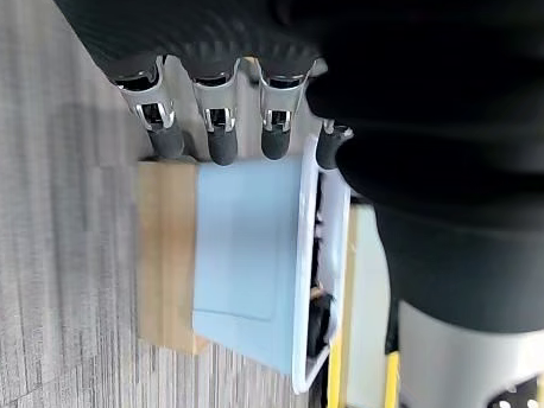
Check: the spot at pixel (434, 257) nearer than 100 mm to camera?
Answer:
yep
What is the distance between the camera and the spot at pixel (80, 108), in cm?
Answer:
62.1 cm
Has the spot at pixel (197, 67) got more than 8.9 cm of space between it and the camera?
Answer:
yep
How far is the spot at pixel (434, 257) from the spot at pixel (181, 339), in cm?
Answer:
75.0 cm
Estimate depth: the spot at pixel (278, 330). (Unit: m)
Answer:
0.626 m
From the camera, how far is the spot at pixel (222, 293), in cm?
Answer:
68.1 cm
